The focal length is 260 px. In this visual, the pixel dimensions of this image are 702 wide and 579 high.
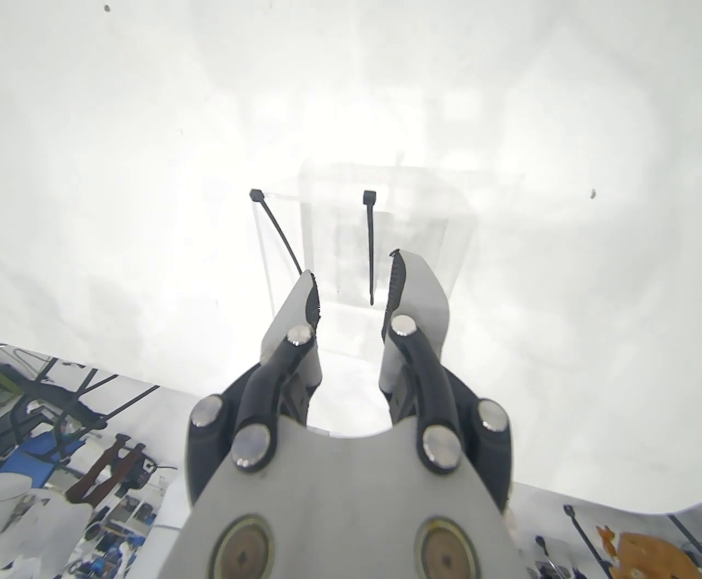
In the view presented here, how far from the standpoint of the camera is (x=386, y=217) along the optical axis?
0.462 ft

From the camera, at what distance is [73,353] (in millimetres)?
343

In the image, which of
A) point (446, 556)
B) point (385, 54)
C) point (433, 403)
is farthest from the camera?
point (385, 54)

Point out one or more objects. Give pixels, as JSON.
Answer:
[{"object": "clear acrylic stand", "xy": [437, 230]}, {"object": "straight black tie", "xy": [369, 241]}]

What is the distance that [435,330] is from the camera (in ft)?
0.291

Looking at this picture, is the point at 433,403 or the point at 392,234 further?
the point at 392,234

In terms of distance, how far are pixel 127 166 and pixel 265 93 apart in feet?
0.382

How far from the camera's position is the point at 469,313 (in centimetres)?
16.2

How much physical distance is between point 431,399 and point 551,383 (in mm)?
169

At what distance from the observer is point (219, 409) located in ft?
0.221

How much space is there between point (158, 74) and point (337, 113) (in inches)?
3.85

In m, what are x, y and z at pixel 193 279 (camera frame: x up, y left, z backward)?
(-0.002, 0.137, -0.205)

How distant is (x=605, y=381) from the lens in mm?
167

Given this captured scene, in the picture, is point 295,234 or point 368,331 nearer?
point 295,234

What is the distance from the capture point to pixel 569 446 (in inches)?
8.20

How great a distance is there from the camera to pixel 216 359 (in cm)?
26.4

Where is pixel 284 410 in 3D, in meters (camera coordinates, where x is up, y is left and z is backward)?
(-0.038, 0.020, -0.069)

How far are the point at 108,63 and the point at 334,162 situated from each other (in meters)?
0.133
